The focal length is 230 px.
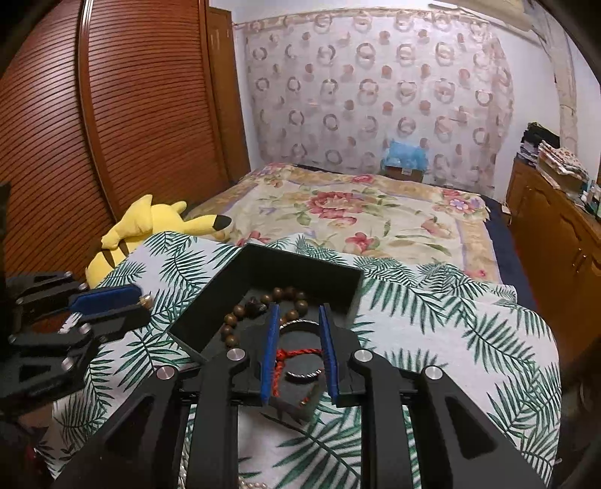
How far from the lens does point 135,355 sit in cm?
20.0

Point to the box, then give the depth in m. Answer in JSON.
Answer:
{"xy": [301, 268], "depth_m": 0.227}

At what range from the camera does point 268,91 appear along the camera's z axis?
5.691ft

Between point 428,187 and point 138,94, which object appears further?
point 428,187

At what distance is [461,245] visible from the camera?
2.387 feet

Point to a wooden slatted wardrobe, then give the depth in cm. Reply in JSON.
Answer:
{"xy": [124, 113], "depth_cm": 60.3}

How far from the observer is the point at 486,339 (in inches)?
6.82

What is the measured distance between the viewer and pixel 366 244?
2.561ft

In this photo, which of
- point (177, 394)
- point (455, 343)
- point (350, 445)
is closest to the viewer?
point (177, 394)

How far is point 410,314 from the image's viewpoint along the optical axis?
21.9cm

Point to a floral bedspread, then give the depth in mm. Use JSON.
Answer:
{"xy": [356, 214], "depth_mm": 953}

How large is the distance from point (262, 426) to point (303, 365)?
67mm

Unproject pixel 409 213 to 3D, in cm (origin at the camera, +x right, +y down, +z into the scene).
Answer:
(48.8, -18.0, 92.9)

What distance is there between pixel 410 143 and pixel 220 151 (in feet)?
4.75

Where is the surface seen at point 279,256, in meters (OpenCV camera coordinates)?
(-0.020, 0.003, 0.232)

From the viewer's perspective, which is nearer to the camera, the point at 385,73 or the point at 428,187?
the point at 428,187

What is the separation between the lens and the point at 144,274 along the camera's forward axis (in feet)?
1.02

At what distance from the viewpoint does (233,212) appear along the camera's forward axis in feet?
3.18

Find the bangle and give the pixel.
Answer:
(301, 323)

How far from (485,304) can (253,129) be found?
236.0cm

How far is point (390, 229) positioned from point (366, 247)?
0.17m
